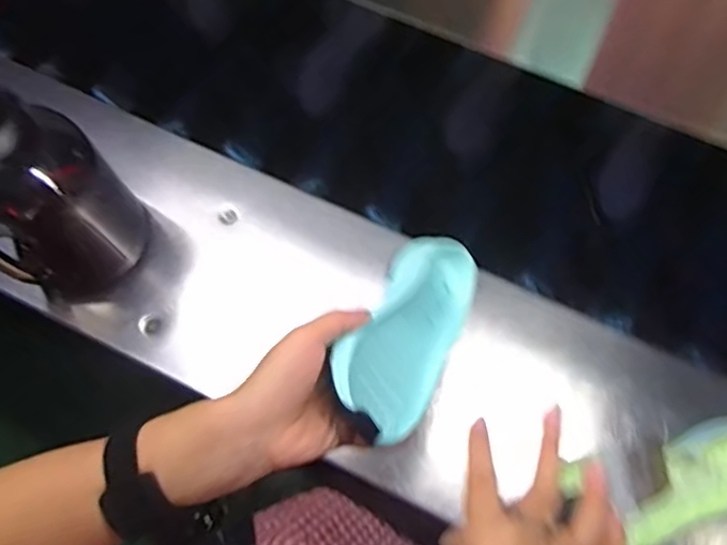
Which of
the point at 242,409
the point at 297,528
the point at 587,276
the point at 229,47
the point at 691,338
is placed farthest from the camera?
the point at 229,47

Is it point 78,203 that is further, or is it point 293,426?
point 78,203

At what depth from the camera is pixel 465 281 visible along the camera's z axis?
0.494 meters

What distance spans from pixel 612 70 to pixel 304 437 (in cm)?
38.3

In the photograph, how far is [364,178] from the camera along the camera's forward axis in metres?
0.776

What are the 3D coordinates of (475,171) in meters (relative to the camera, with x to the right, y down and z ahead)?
(0.138, -0.123, 0.761)

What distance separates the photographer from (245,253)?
68.4cm

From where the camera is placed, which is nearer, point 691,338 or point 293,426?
point 293,426

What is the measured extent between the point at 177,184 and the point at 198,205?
4.7cm

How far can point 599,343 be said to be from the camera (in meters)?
0.621

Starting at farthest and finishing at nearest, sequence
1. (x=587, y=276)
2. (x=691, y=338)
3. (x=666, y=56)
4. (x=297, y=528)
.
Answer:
(x=587, y=276) → (x=691, y=338) → (x=297, y=528) → (x=666, y=56)

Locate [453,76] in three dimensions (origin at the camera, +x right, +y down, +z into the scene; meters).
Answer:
(0.109, -0.235, 0.752)

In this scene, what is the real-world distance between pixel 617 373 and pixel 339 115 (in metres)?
0.446

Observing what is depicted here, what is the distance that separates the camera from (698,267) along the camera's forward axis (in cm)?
68.1

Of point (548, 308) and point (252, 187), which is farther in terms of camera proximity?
point (252, 187)

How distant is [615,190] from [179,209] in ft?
1.647

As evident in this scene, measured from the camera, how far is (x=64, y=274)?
66.3 centimetres

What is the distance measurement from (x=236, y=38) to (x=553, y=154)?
43.4 centimetres

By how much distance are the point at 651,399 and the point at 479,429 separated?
13.12 inches

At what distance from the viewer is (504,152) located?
75.6cm

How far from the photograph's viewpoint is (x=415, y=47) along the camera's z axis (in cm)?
76.3

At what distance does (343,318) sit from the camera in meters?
0.393

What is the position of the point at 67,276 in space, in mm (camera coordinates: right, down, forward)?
(-296, 5, 664)
